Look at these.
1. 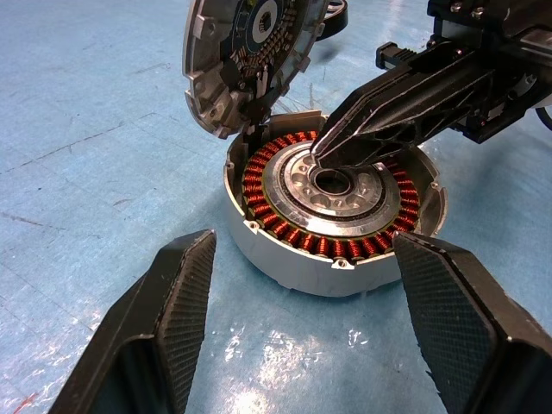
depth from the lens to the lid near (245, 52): 0.124 meters.
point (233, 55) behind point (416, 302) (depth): 0.020 meters.
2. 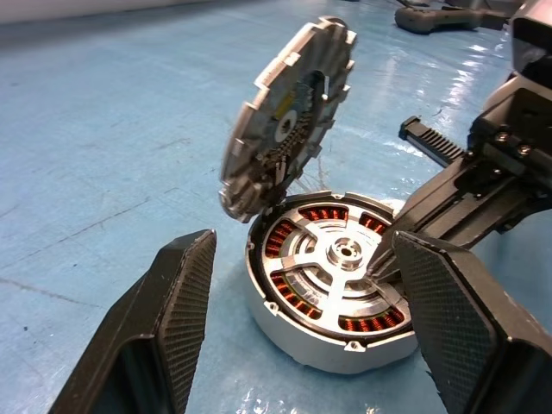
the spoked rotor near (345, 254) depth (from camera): 0.157 meters.
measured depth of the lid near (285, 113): 0.133 meters.
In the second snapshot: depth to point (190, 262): 0.082 meters.
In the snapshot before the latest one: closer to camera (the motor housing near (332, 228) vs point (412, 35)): The motor housing near (332, 228).
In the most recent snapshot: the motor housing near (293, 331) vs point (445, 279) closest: Point (445, 279).
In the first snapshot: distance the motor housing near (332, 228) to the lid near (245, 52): 0.072 meters.
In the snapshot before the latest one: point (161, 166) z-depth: 0.178 meters.
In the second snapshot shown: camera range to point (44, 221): 0.194 meters.
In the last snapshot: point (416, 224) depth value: 0.144 meters.
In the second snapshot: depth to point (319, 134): 0.175 meters.
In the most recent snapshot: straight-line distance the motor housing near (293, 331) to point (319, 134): 0.098 meters.
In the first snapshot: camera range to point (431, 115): 0.122 meters.
